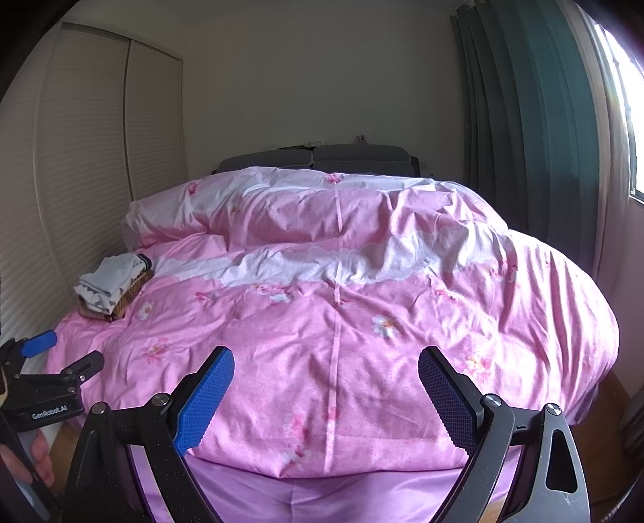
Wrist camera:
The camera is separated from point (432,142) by 206.7 cm.
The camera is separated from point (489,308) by 47.5 cm.
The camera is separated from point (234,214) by 78.6 cm.
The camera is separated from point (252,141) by 211.3 cm.
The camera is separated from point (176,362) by 38.2 cm.
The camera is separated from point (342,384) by 35.7 cm.
